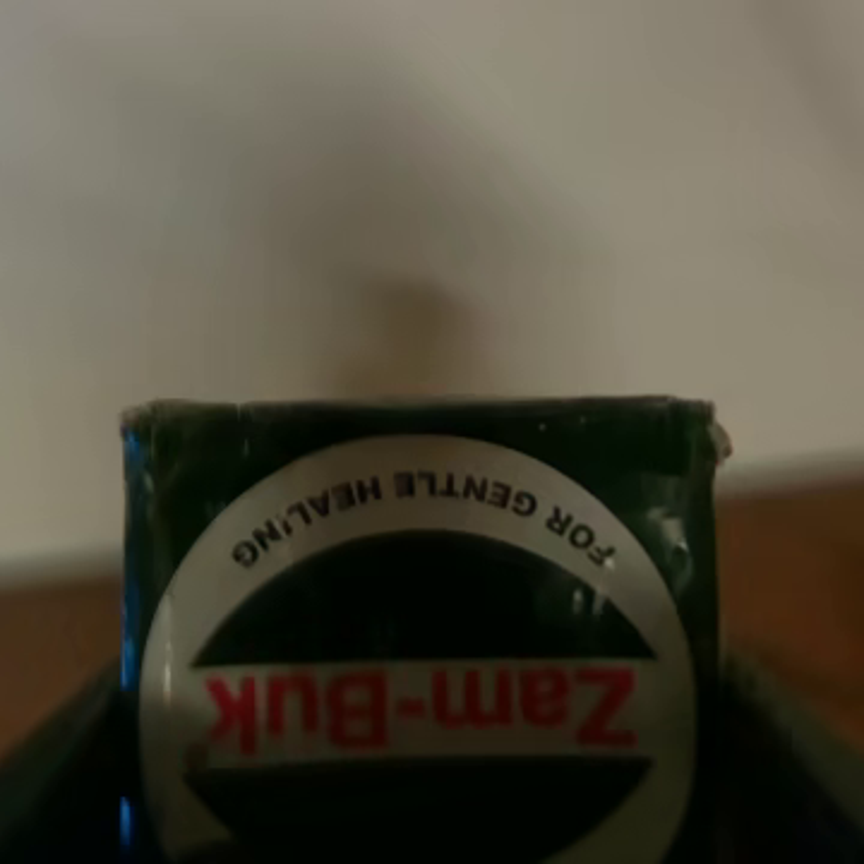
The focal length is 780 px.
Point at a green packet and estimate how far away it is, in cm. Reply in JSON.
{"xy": [421, 658], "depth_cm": 7.4}
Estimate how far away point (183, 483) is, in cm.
7.7
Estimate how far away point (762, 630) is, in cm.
30.8
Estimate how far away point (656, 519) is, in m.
0.08
